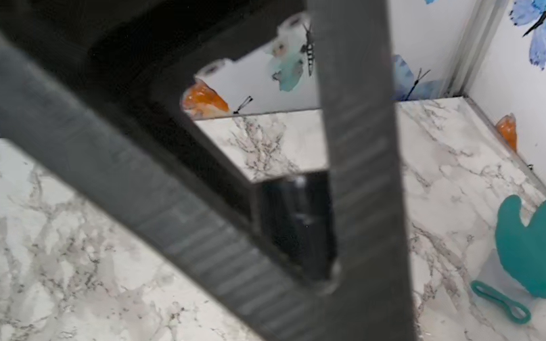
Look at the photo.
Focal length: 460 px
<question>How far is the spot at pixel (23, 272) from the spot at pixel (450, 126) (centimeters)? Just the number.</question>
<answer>55.1</answer>
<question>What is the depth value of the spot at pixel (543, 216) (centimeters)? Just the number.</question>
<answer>52.8</answer>
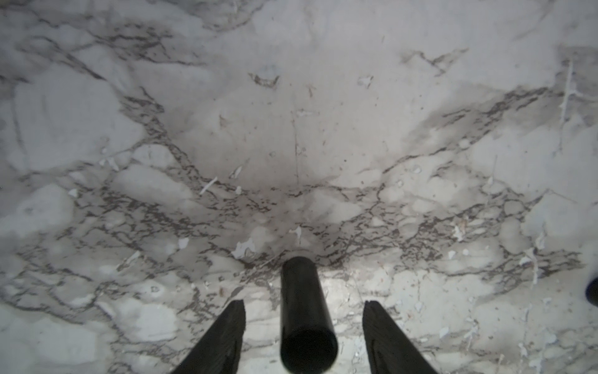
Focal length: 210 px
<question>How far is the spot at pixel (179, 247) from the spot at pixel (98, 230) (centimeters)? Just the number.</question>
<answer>3.8</answer>
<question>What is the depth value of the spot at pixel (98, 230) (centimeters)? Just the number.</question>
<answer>10.1</answer>
